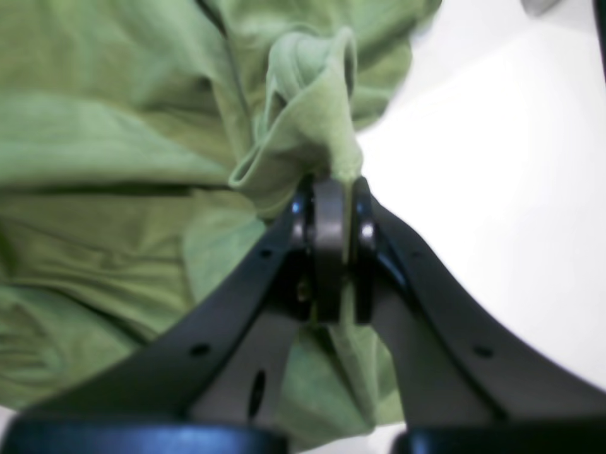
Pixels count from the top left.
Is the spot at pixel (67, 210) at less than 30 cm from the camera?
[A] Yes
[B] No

A

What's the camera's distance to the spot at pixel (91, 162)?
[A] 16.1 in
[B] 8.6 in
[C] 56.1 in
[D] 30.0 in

B

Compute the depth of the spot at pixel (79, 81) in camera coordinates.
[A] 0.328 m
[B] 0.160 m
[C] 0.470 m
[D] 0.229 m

D

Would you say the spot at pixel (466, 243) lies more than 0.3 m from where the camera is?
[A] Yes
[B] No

B

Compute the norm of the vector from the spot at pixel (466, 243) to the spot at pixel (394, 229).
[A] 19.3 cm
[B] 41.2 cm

A

